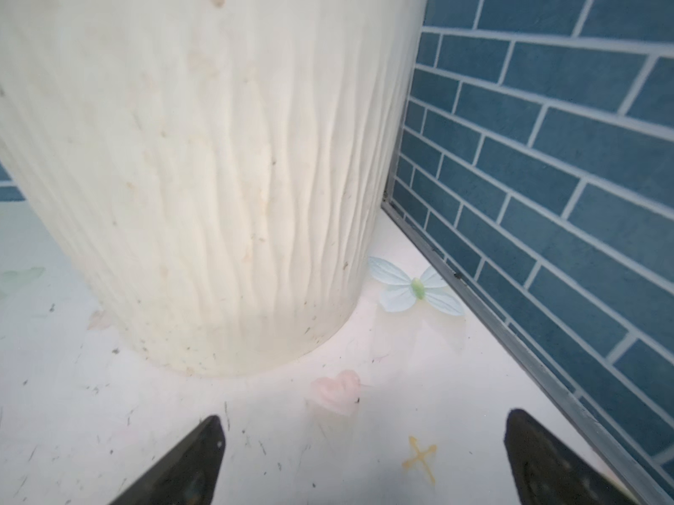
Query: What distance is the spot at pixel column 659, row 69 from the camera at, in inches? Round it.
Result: Its depth is about 7 in.
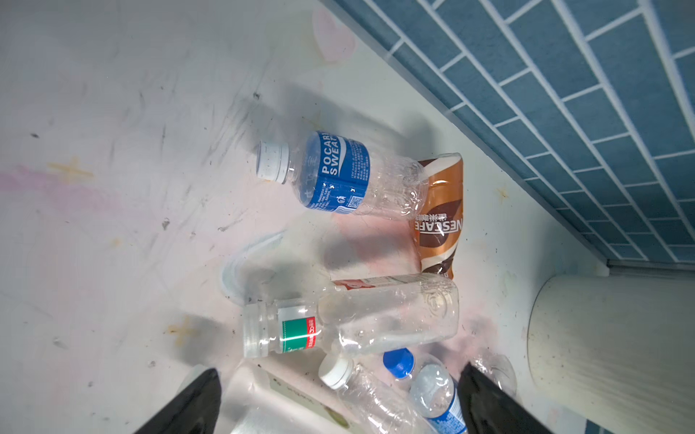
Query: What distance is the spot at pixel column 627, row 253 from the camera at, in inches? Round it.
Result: Its depth is about 22 in.
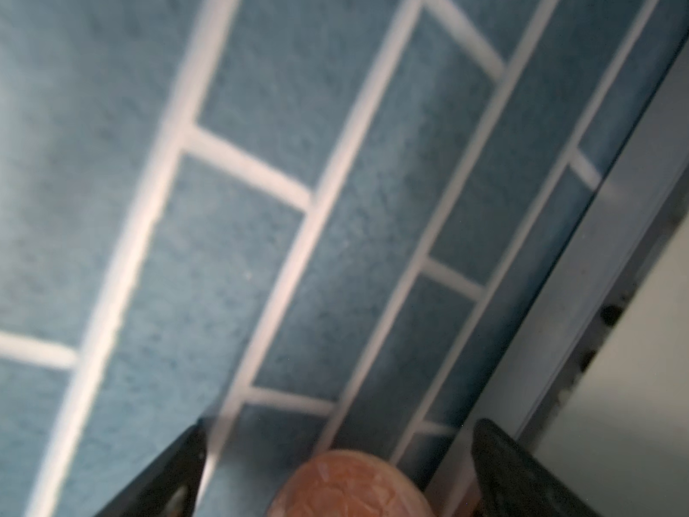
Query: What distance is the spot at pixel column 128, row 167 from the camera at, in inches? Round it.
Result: Its depth is about 3 in.
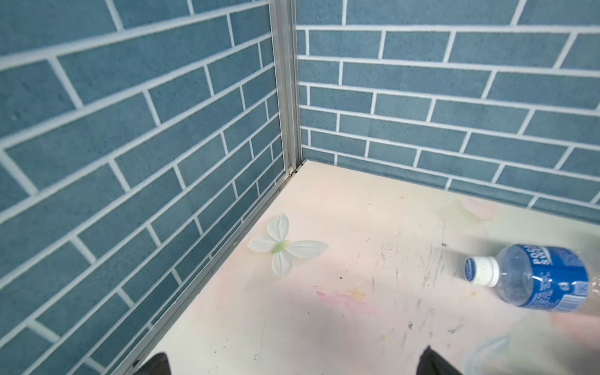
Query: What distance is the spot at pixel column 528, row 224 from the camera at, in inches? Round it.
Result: Its depth is about 15 in.
